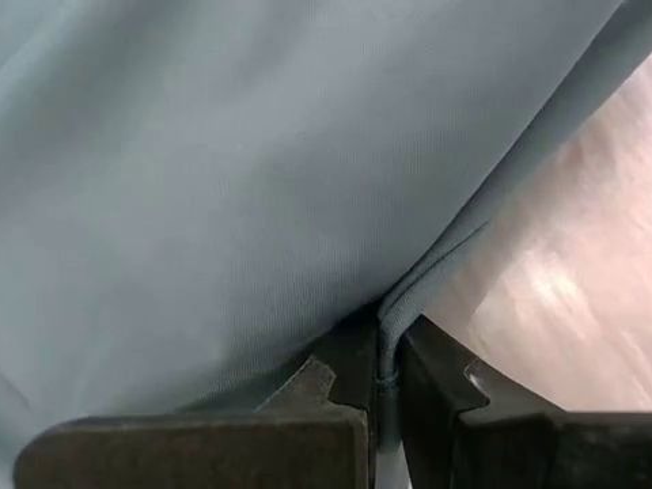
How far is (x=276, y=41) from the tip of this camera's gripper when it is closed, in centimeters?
8.2

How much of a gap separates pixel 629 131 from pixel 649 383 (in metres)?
0.063

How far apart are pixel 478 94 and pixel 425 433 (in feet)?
0.227

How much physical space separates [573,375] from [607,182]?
0.163 ft

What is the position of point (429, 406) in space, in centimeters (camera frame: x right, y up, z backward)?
(1.6, -2.5, -6.8)

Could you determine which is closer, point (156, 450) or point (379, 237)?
point (156, 450)

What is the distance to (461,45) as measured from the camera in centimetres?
9.4

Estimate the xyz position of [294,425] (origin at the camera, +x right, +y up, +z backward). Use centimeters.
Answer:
(-0.3, -1.4, -3.5)

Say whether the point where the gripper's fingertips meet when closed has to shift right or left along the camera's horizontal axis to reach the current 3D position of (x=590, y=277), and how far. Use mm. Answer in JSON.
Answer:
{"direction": "right", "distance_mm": 52}

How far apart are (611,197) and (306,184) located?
0.077 meters

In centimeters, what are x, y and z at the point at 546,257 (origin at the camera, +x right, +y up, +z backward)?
(5.7, -0.3, -11.2)

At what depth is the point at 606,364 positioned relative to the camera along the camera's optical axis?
102 mm

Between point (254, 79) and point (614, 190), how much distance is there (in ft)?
0.326

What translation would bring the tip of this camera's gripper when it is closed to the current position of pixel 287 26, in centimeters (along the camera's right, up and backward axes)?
(-2.5, 8.0, -1.2)

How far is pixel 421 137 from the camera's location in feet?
0.314

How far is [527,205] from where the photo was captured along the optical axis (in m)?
0.115

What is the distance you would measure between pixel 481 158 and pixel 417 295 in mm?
34

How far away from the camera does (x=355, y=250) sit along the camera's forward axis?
0.320ft

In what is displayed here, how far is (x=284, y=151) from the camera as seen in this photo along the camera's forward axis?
108 millimetres

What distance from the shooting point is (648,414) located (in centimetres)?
3.5

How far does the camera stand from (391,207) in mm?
97

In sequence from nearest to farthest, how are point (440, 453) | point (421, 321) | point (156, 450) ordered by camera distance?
point (156, 450), point (440, 453), point (421, 321)

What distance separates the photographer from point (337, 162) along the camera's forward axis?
102 millimetres

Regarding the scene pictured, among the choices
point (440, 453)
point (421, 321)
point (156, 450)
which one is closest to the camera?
point (156, 450)

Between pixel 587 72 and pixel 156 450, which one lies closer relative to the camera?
pixel 156 450

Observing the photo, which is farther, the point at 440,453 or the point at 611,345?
the point at 611,345
